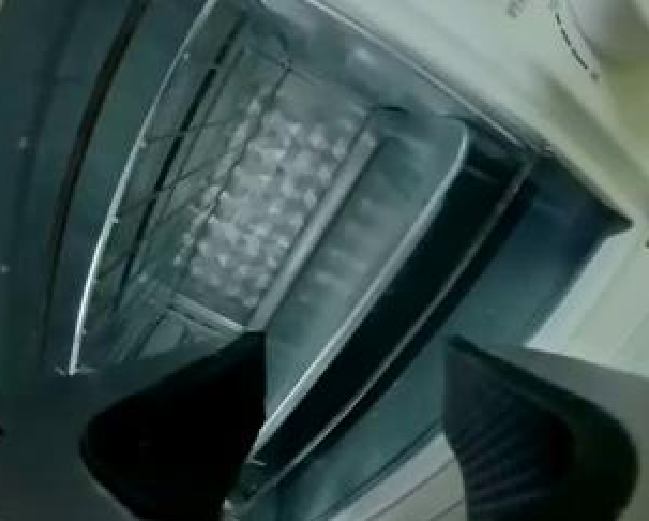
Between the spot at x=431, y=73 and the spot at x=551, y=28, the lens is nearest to the spot at x=551, y=28.
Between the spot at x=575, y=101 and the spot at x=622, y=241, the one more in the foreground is the spot at x=575, y=101.
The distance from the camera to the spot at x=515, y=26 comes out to 5.0 cm.
